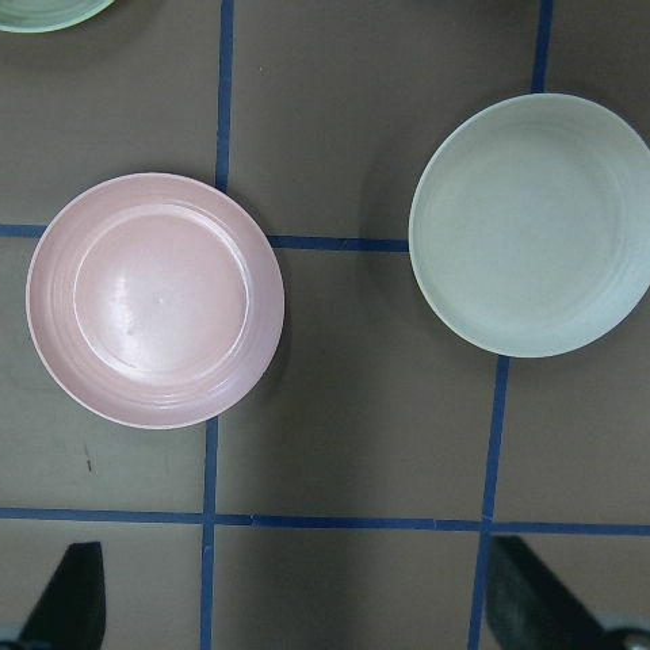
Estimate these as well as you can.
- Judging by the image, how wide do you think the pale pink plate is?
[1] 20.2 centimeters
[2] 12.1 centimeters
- [1]
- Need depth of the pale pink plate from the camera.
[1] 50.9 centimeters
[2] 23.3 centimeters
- [1]
